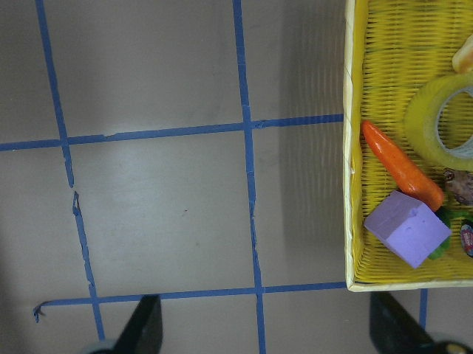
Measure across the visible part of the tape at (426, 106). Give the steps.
Physical span ≈ 10.4 cm
Edges: (438, 78), (438, 164)
Apparent span = 164 − 78 = 86 px
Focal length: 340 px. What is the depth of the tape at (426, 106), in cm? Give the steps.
Distance from the camera = focal length × physical span ÷ apparent span = 340 × 10.4 ÷ 86 = 41.1 cm
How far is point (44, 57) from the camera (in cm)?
43.2
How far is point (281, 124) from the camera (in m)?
0.442
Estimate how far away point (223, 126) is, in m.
0.445
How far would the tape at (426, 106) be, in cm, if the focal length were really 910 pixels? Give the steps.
Distance from the camera = focal length × physical span ÷ apparent span = 910 × 10.4 ÷ 86 = 110.0 cm
